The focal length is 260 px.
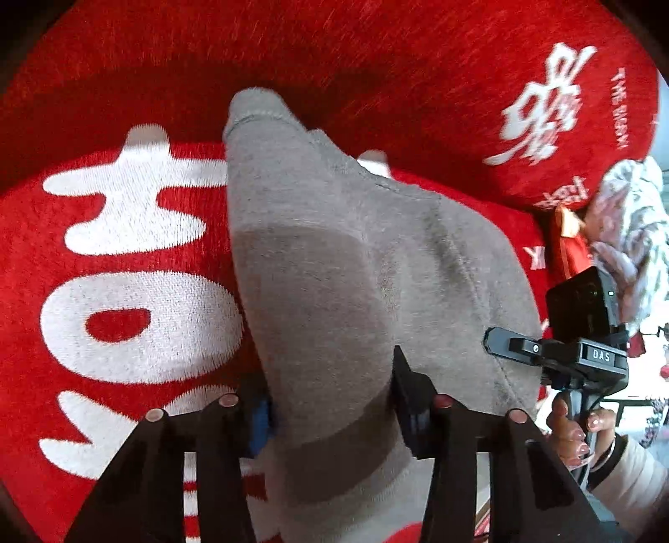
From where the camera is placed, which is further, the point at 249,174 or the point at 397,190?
the point at 397,190

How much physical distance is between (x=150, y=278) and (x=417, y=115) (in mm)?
207

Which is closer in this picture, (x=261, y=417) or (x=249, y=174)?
(x=261, y=417)

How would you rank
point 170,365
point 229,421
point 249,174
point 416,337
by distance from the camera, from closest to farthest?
1. point 229,421
2. point 249,174
3. point 170,365
4. point 416,337

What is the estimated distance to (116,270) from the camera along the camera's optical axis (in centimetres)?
11.4

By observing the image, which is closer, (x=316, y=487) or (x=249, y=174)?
(x=316, y=487)

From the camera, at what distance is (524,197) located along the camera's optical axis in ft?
1.152

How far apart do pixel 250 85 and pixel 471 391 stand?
238 millimetres

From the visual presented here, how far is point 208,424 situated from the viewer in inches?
2.56

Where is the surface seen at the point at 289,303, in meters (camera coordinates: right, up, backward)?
(-0.017, -0.007, -0.092)

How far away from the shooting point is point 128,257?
0.393 ft

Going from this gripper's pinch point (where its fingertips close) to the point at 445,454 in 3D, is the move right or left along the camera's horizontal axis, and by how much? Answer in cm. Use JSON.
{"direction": "right", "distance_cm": 3.0}

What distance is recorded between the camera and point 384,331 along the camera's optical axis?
106 mm

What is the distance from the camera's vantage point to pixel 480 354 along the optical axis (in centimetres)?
16.6

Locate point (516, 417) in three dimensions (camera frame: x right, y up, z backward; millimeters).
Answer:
(60, -44, -61)

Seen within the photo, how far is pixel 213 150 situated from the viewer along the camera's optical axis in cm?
15.5

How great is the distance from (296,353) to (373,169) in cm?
20.1

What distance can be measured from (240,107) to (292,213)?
0.072 m

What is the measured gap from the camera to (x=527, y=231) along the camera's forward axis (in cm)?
43.3

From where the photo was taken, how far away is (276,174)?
0.100 m

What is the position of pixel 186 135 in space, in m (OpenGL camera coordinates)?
(-0.103, 0.102, -0.134)

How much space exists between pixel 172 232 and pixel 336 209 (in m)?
0.106

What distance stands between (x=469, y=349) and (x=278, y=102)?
20.1cm

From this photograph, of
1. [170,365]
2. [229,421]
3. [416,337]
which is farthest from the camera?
[416,337]

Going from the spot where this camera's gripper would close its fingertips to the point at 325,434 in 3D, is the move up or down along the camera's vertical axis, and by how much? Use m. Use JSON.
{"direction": "down", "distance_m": 0.021}

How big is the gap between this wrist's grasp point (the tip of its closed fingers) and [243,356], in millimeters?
57

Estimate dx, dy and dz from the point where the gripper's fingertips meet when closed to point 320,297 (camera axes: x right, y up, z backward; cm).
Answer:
(-0.6, 3.0, 3.6)
